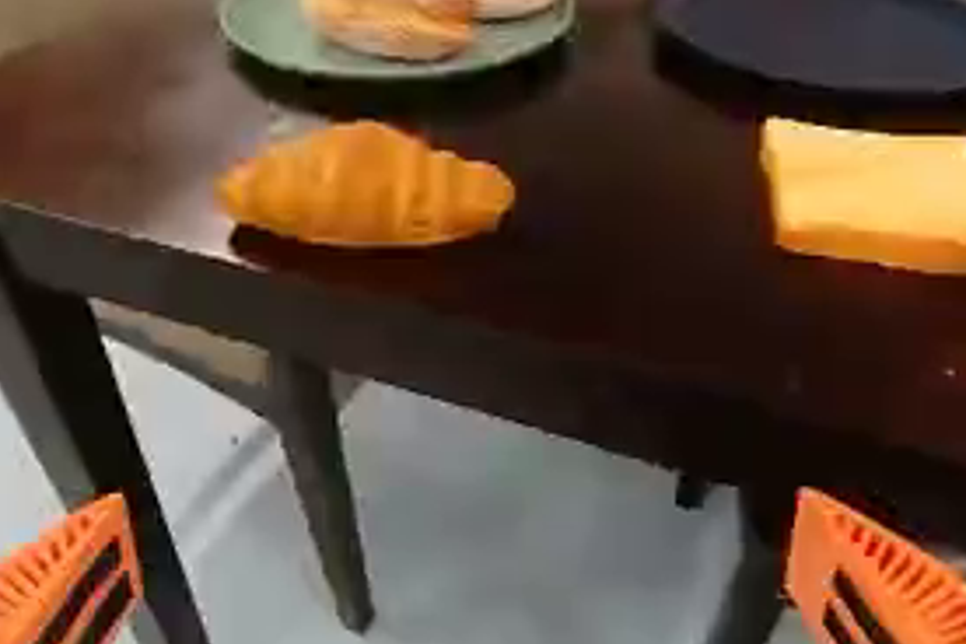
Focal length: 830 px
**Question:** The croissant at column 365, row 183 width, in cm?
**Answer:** 6.1

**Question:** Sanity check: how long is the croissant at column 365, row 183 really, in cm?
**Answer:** 14.1

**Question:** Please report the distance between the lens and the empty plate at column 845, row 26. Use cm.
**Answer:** 60.7

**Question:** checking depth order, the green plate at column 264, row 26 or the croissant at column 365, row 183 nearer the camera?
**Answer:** croissant

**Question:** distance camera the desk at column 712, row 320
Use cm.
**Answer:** 36.5

